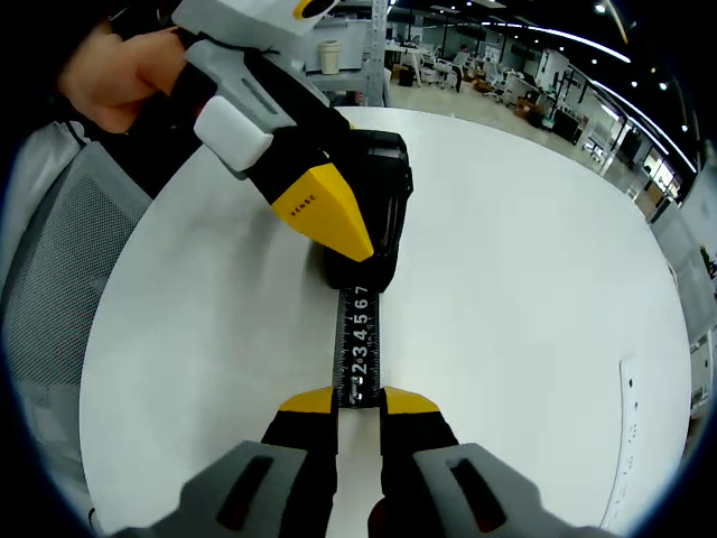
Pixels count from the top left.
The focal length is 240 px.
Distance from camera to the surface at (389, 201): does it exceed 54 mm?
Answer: Yes
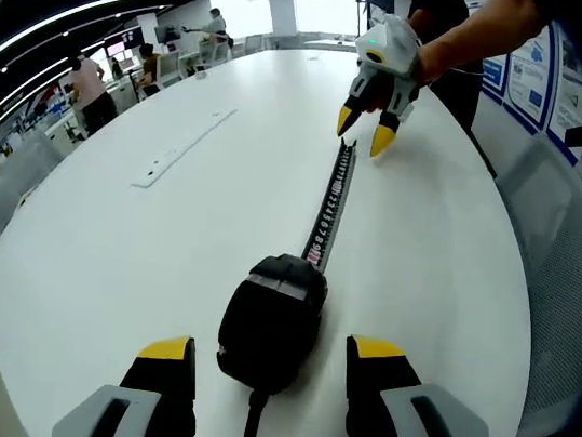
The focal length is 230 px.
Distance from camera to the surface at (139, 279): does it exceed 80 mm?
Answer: Yes
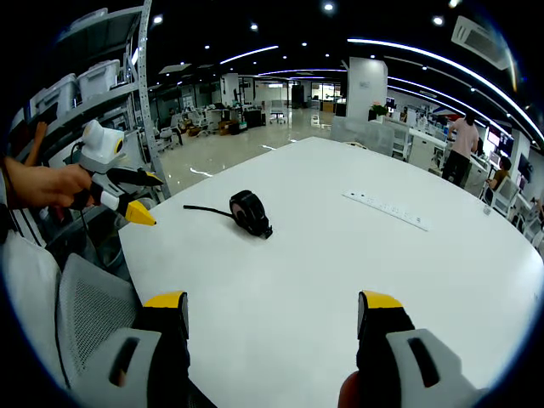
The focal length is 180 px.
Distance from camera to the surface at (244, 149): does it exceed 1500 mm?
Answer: Yes
